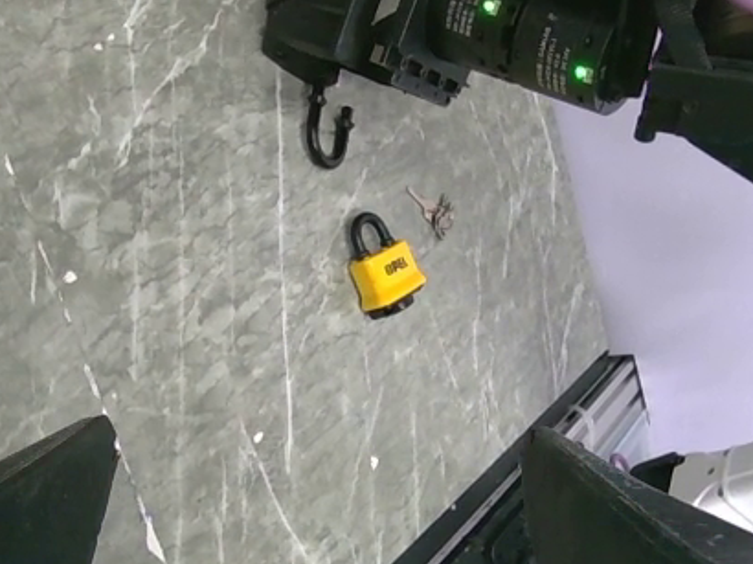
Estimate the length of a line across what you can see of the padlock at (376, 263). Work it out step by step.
Physical span ~ 4.5 cm
Endpoints: (352, 276), (408, 248)
Span in the image = sqrt((408 - 352)**2 + (276 - 248)**2) = 63 px
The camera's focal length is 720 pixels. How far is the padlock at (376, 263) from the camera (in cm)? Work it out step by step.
Distance from the camera = focal length * physical span / span in the image = 720 * 4.5 / 63 = 51.4 cm
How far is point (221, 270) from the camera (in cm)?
41.3
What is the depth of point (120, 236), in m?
0.366
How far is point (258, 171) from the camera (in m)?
0.439
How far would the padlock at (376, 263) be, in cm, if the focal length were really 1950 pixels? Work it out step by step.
Distance from the camera = focal length * physical span / span in the image = 1950 * 4.5 / 63 = 139.3 cm
